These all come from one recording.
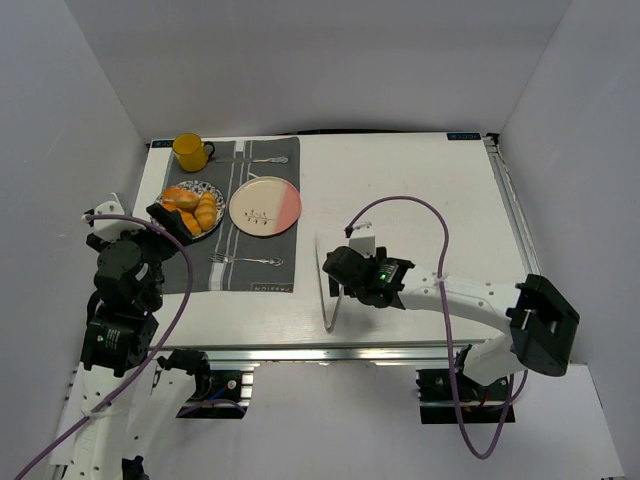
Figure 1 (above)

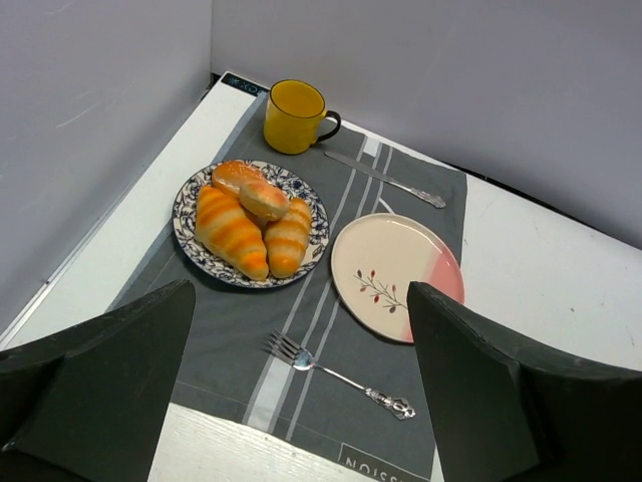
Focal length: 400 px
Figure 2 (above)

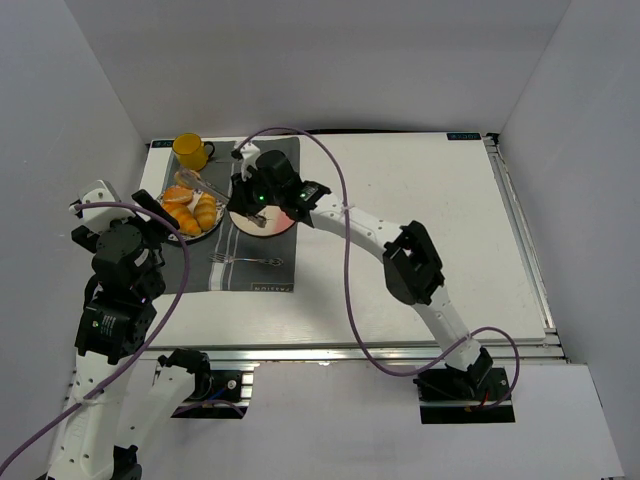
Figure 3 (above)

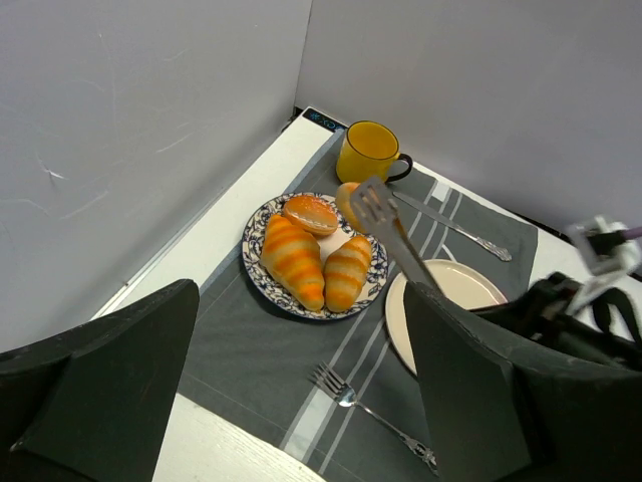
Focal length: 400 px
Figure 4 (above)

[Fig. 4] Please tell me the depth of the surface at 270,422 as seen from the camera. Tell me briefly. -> The depth is 45.0 centimetres.
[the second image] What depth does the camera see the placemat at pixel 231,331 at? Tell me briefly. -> Approximately 47.1 centimetres.
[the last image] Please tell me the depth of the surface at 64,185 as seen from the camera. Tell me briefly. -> 36.4 centimetres from the camera.
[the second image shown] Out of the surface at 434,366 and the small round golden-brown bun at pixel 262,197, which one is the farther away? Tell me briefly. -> That would be the small round golden-brown bun at pixel 262,197.
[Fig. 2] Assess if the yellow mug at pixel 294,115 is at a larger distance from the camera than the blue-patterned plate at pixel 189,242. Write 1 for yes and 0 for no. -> 1
